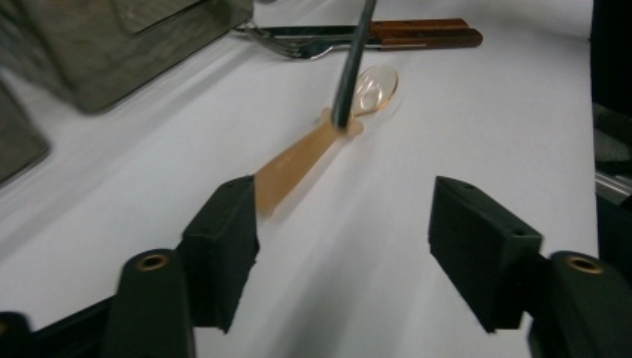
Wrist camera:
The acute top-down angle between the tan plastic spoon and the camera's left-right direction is 58 deg.
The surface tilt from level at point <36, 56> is 89 deg.
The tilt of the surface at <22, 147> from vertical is 0 deg.
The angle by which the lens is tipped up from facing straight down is 37 deg.
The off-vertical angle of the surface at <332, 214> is 90 deg.
